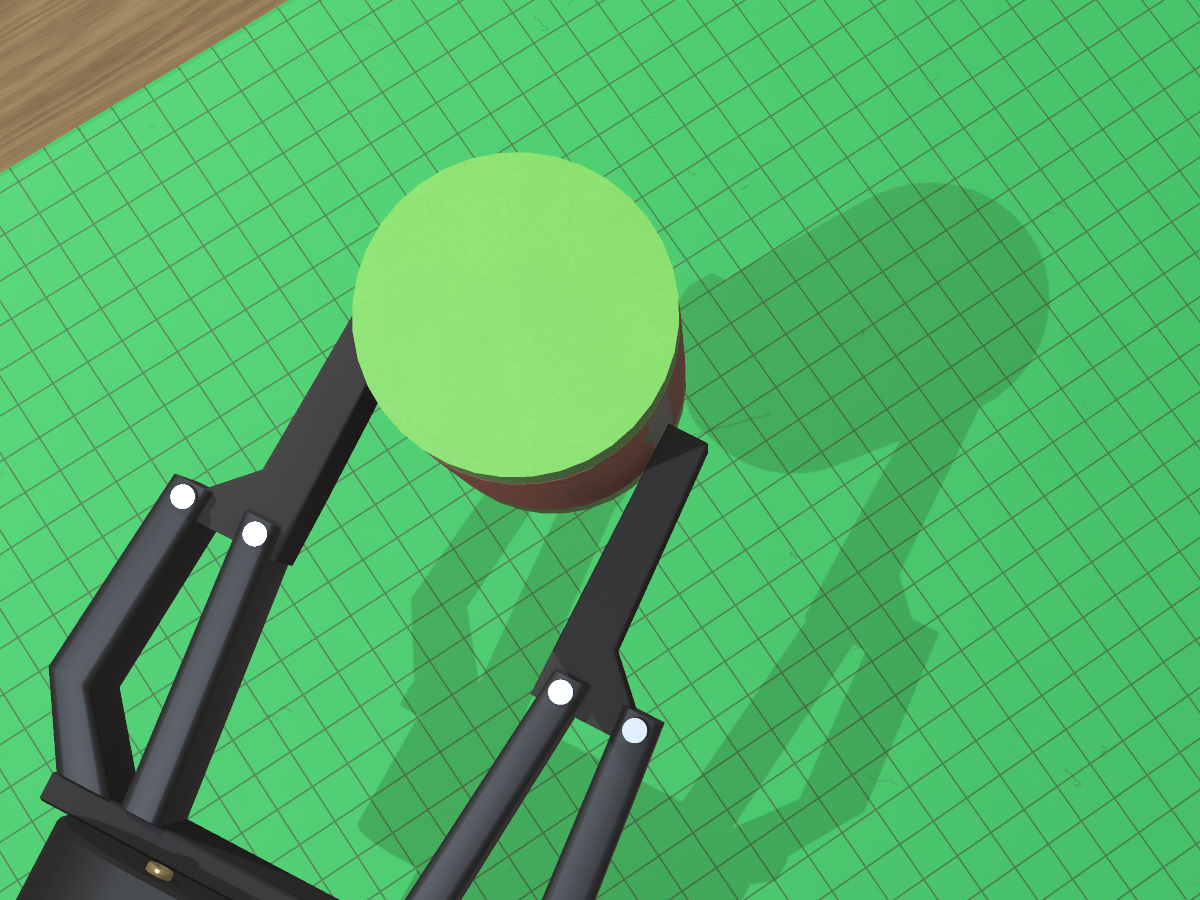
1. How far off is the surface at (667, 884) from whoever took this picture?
66.3 cm
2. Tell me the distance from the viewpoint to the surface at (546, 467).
40.2 cm
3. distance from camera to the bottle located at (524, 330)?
40.4 cm
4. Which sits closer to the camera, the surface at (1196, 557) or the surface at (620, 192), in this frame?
the surface at (620, 192)
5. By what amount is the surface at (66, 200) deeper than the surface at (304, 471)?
23.6 cm
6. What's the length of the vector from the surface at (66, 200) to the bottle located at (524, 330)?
32.9 cm
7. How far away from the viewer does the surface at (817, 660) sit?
67.7 cm
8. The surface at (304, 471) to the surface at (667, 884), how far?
23.9 cm
